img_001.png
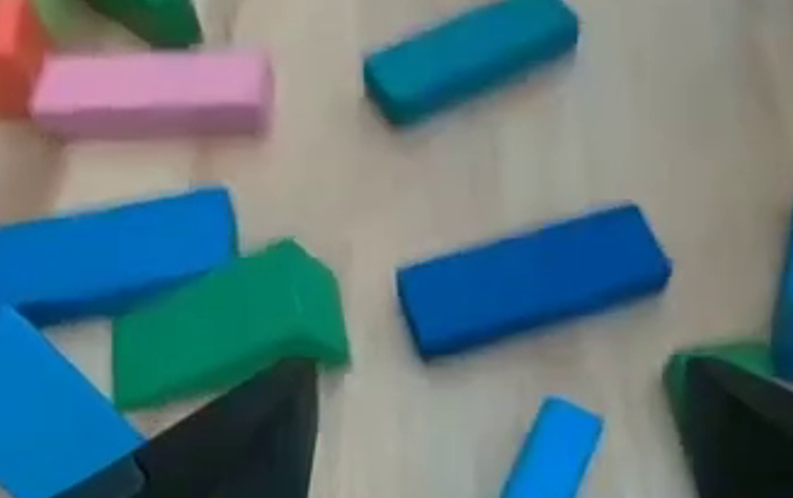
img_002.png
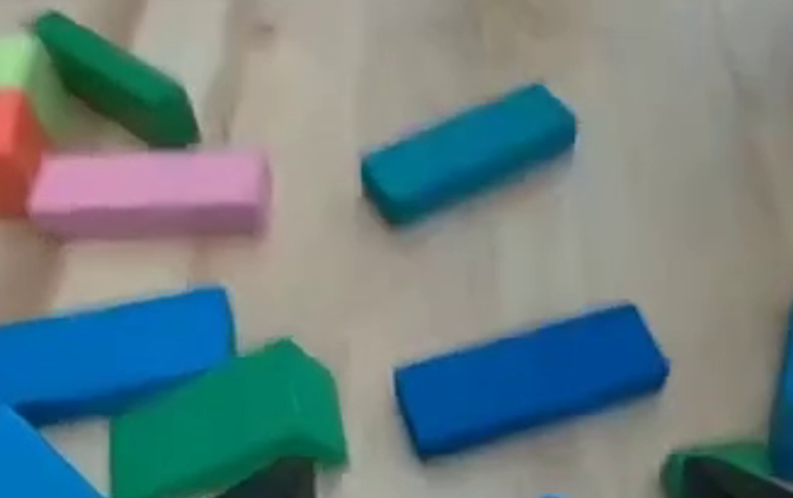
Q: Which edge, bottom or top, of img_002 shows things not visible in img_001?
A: Top
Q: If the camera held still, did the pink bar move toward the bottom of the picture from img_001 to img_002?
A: Yes
